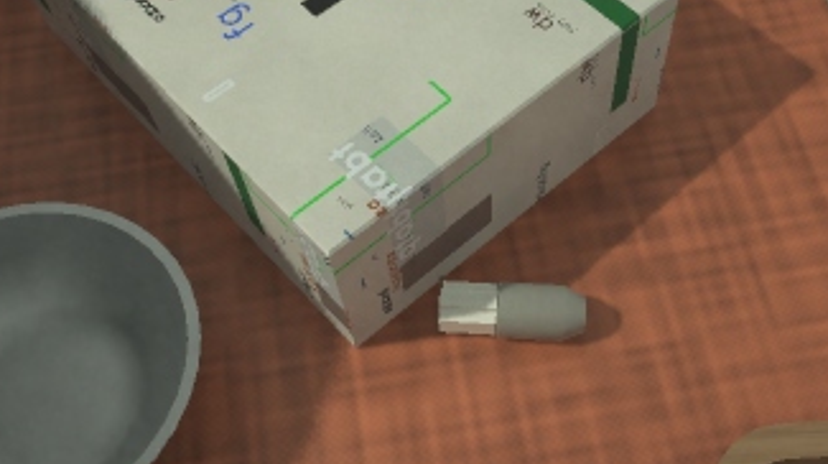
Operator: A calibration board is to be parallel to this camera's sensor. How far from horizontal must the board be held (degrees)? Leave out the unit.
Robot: 31
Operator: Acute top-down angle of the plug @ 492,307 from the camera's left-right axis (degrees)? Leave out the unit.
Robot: 6
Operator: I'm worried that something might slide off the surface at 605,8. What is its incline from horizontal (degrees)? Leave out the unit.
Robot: 0
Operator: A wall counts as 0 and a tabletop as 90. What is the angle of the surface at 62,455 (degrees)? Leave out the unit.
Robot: 90
